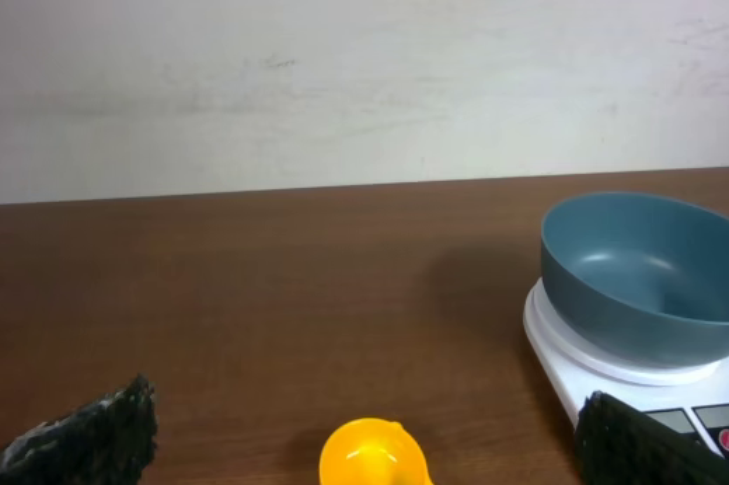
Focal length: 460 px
[request] If an object sitting exactly at the photo's centre swapped places with the scale at [714, 400], which way would that object move, left or right?
[reply] right
[request] If the scale at [714, 400] is the target, which direction of camera turn would correct the aim, right or left?
[reply] right
